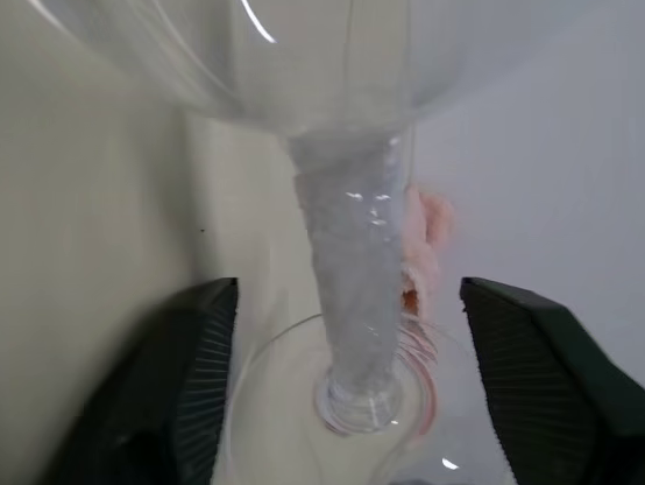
The z-distance from the camera to the spot at column 565, row 321 is 7.4 cm.
The z-distance from the camera to the spot at column 106, row 387 is 6.1 cm.
The z-distance from the camera to the spot at column 177, row 289 is 9.1 cm.
The z-distance from the camera to the spot at column 121, row 222 is 7.4 cm.
The z-distance from the camera to the spot at column 224, row 244 is 10.7 cm.
The z-distance from the camera to the spot at column 200, row 164 is 9.8 cm.
The picture puts the spot at column 460, row 192 at a depth of 60.7 cm.
